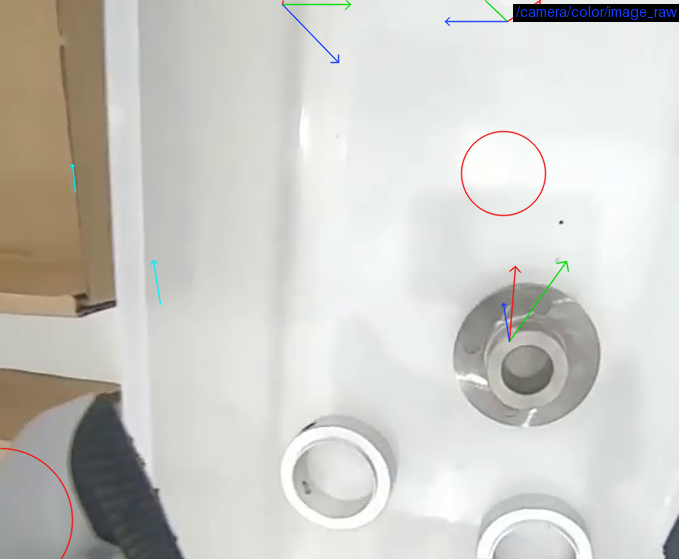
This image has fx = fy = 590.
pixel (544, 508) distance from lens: 219 mm
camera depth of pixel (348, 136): 238 mm
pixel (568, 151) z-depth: 215 mm
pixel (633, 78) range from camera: 207 mm
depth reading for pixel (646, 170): 208 mm
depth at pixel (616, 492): 221 mm
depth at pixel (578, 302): 212 mm
